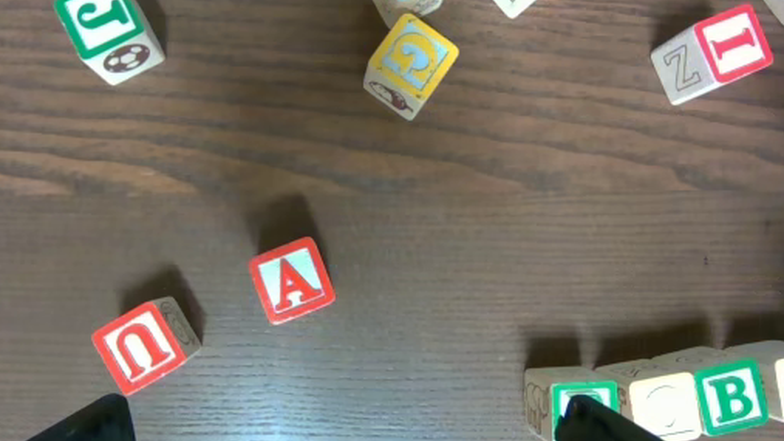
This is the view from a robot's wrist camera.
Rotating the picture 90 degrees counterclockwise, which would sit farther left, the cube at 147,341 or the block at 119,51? The block
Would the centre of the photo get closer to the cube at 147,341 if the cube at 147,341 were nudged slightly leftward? No
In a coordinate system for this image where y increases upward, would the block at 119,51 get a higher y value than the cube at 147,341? Yes
